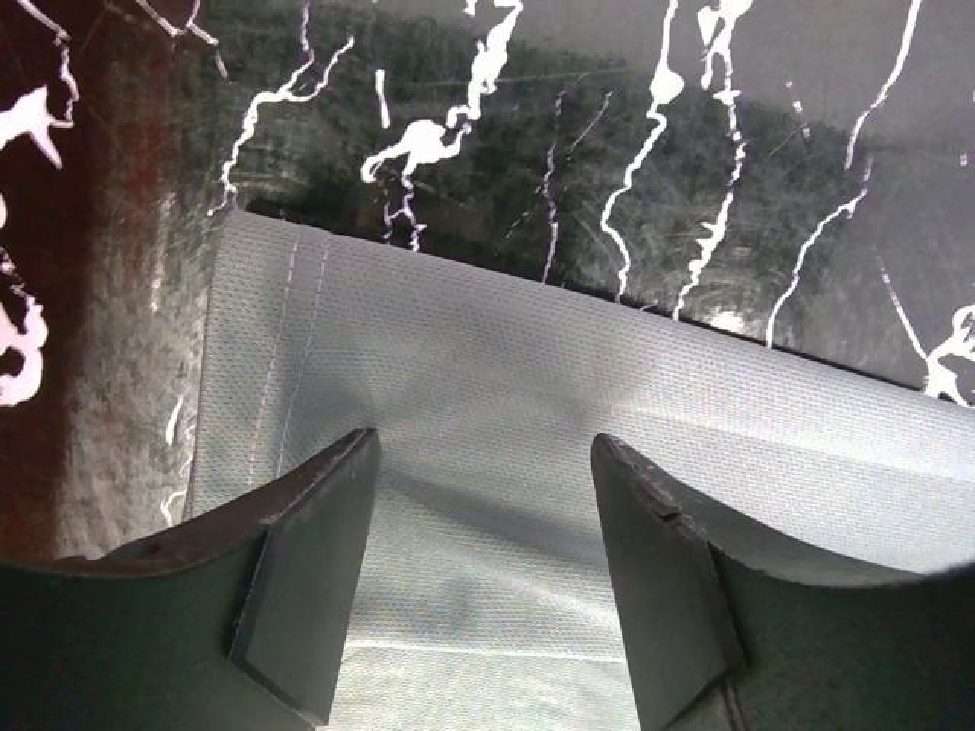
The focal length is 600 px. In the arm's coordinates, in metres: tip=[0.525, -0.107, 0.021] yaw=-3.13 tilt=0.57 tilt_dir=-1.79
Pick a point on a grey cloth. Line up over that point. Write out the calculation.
Grey cloth: at (489, 376)
Spot straight below the gripper: (480, 442)
Offset right in the picture ≈ 0.002 m
Offset up in the picture ≈ 0.017 m
Picture right, in the arm's axes = (cos(yaw), sin(yaw)) = (cos(-3.13), sin(-3.13)) = (-1.000, -0.012)
Picture up, in the arm's axes = (-sin(yaw), cos(yaw)) = (0.012, -1.000)
Move = offset right × picture right + offset up × picture up = 0.002 × (-1.000, -0.012) + 0.017 × (0.012, -1.000) = (-0.002, -0.017) m
Target = tip + move = (0.525, -0.107) + (-0.002, -0.017) = (0.523, -0.124) m
Distance to move = √((-0.002)² + (-0.017)²) = 0.017 m
Lined up already (within 0.02 m)? 0.017 < 0.02, so yes
